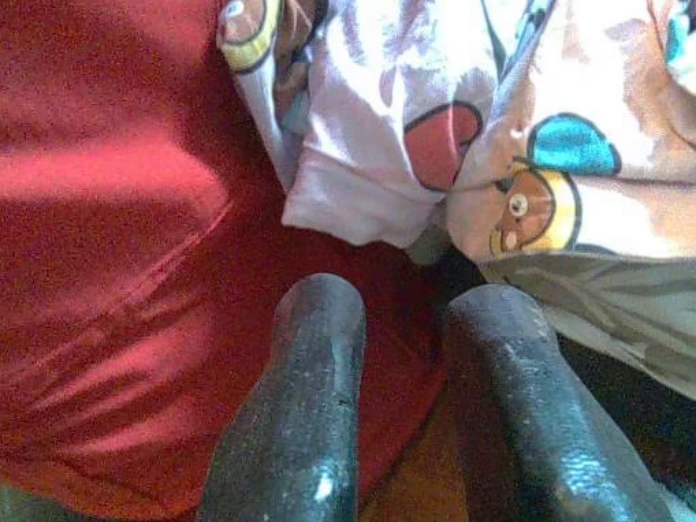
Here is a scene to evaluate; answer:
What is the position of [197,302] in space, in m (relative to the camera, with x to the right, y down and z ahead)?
(-0.102, 0.029, 0.371)

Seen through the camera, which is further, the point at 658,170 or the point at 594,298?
the point at 594,298

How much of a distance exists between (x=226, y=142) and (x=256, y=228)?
0.221ft

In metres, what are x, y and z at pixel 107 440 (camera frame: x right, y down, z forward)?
(-0.158, 0.118, 0.358)

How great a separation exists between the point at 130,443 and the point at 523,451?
0.366 meters

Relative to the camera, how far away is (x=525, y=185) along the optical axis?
1.017 ft

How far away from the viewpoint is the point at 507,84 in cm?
34.0

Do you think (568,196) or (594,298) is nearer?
(568,196)

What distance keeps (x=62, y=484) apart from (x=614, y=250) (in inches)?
14.92

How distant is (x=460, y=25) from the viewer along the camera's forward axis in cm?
33.4

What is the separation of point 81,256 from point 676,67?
0.322 m

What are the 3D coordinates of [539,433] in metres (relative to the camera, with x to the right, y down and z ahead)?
(0.021, 0.019, 0.058)

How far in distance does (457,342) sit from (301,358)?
34 millimetres

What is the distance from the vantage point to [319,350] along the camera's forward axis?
0.074 meters

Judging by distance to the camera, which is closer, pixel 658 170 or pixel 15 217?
pixel 15 217

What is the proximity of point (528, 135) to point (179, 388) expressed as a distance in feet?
0.932

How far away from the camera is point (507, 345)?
0.074 metres

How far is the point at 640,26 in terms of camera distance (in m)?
0.307

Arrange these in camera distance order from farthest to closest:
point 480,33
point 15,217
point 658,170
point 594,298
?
point 594,298, point 480,33, point 658,170, point 15,217

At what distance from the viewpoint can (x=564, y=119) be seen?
0.303 meters

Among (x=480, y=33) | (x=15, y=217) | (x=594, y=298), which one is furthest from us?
(x=594, y=298)

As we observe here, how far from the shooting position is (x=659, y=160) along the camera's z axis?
29.2cm

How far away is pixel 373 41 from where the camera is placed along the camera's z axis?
339 millimetres
